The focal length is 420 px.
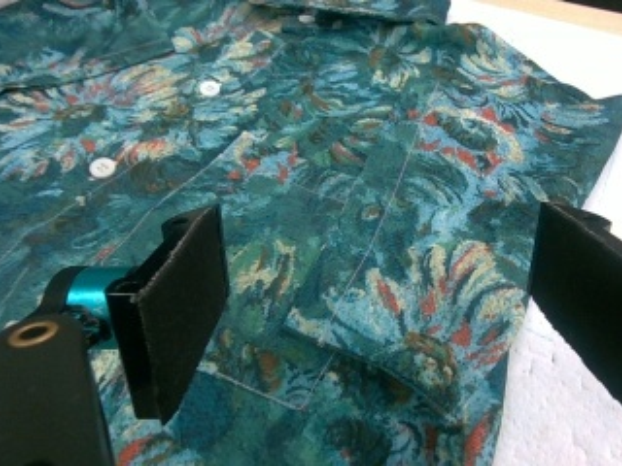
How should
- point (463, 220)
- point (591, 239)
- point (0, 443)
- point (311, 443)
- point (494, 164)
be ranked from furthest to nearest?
point (494, 164), point (463, 220), point (311, 443), point (591, 239), point (0, 443)

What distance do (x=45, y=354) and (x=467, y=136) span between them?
0.721 feet

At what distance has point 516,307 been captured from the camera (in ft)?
0.514

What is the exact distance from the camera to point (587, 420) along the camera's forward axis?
14.1cm

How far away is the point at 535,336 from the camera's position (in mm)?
161

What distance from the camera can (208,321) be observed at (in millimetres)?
97

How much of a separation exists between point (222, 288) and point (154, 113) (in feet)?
0.638

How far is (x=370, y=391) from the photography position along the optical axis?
0.497 feet

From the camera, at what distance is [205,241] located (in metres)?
0.097

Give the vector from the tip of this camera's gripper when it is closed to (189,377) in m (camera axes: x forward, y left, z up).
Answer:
(-0.026, 0.040, -0.023)

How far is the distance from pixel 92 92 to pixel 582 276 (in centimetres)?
30.2

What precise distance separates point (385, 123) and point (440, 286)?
0.364 ft

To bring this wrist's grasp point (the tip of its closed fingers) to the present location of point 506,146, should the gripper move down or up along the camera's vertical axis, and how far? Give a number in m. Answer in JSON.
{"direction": "up", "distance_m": 0.053}

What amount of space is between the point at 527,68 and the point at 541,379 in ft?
0.651

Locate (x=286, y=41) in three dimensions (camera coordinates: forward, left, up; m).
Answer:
(0.300, 0.017, 0.136)

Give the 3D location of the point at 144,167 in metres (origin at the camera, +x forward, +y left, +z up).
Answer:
(0.232, 0.089, 0.035)

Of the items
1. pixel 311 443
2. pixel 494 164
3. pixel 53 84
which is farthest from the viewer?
pixel 53 84

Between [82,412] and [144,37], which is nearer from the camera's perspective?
[82,412]

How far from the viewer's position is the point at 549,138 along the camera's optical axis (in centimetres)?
21.6

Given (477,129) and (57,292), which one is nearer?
(57,292)

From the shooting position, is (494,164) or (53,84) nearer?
(494,164)

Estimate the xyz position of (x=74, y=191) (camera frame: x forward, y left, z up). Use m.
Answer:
(0.224, 0.121, 0.022)

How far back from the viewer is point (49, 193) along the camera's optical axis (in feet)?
0.737

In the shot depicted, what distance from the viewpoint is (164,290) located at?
0.078 metres

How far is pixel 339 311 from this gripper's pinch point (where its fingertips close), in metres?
0.059

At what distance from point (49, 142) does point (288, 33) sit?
0.562ft

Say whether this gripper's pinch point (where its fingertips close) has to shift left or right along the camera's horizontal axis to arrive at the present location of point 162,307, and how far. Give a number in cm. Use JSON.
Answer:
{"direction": "left", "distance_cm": 4.2}
